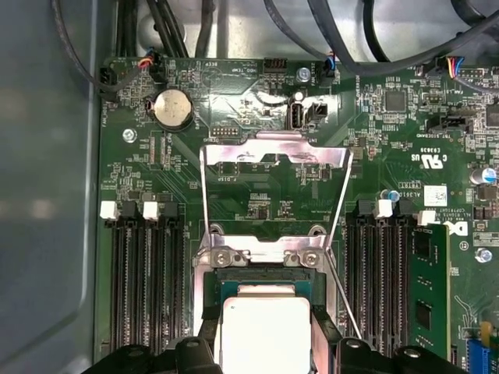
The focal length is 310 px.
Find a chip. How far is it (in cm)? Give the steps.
Position in the image: (394, 97)
Endpoints: (395, 90), (395, 111)
Span in the image = 111 − 90 = 21 px
Real span ≈ 1.2 cm
Depth = focal length × real span / span in the image = 310 × 1.2 / 21 = 17.7 cm
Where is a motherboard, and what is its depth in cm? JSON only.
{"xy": [415, 245], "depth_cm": 15.8}
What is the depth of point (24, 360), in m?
0.114
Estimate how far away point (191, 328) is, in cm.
16.2
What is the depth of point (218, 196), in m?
0.167
